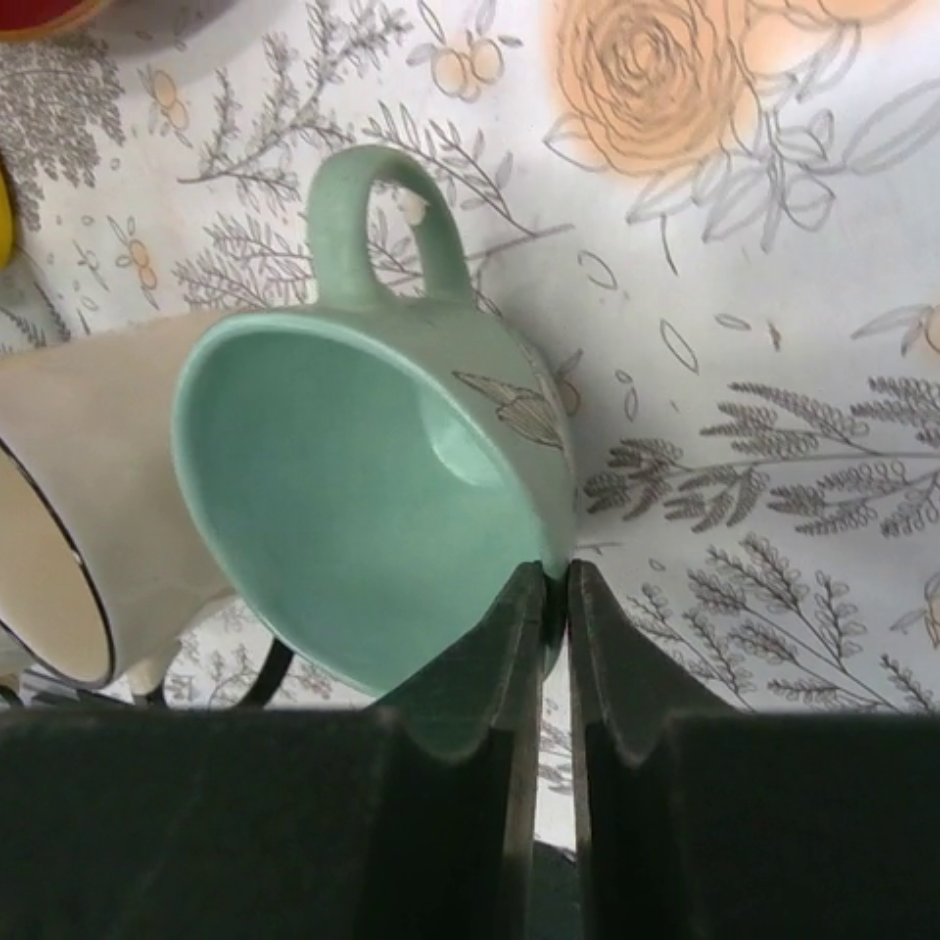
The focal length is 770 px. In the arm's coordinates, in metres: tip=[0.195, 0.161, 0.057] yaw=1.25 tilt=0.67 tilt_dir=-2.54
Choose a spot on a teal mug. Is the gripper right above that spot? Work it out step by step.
Teal mug: at (375, 451)
Going straight down, the gripper lands at: (665, 479)
Gap right in the picture ≈ -0.066 m
Gap up in the picture ≈ 0.002 m
Picture right, in the arm's axes = (cos(yaw), sin(yaw)) = (cos(1.25), sin(1.25)) = (0.315, 0.949)
Picture up, in the arm's axes = (-sin(yaw), cos(yaw)) = (-0.949, 0.315)
Move = gap right * picture right + gap up * picture up = -0.066 * (0.315, 0.949) + 0.002 * (-0.949, 0.315) = (-0.023, -0.062) m
Goal = tip + move = (0.195, 0.161) + (-0.023, -0.062) = (0.172, 0.099) m
Distance to move = sqrt((-0.023)^2 + (-0.062)^2) = 0.066 m
Lined up (within 0.02 m)? 0.066 >= 0.02, so no
